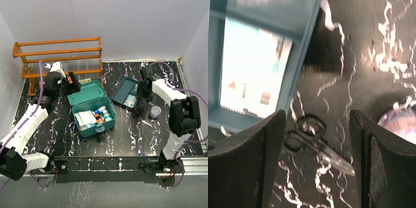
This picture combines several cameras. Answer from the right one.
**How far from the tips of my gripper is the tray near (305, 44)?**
About 66 millimeters.

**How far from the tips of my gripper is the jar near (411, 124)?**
About 91 millimeters.

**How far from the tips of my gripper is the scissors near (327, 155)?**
About 110 millimeters.

